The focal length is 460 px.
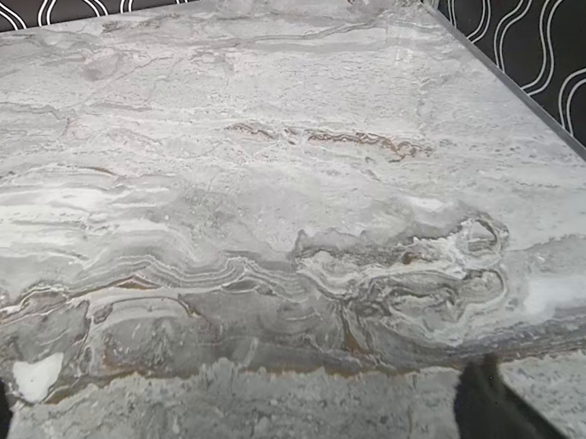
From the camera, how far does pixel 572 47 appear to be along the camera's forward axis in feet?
1.092

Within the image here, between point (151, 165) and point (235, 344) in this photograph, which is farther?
point (151, 165)

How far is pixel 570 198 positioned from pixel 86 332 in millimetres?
247

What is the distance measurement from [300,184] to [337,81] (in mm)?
99

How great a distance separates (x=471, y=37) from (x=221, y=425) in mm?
402

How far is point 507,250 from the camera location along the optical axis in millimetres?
239

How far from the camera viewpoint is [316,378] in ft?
0.657

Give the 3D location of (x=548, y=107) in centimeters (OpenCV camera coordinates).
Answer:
(19.5, -8.5, 37.4)

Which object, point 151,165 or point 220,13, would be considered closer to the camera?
point 151,165

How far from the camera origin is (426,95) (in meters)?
0.312

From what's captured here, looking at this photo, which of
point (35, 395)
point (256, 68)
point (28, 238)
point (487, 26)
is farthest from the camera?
point (487, 26)

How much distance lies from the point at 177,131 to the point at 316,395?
0.559 feet

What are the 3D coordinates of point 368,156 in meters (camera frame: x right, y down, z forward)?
(0.042, -0.036, 0.276)

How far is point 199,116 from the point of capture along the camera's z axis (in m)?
0.297

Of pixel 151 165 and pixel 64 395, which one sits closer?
pixel 64 395

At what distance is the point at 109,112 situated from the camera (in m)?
0.298

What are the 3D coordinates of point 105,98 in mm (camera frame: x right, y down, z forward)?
(-136, -82, 308)

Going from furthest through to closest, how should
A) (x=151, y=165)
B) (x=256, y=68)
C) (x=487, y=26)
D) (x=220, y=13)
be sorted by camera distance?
(x=487, y=26), (x=220, y=13), (x=256, y=68), (x=151, y=165)

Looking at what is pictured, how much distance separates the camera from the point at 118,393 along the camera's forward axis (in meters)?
0.192

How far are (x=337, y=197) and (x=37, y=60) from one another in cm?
26.9

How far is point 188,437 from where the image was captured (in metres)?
0.184

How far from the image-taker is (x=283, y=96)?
310 mm

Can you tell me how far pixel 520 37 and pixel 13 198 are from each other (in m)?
0.391
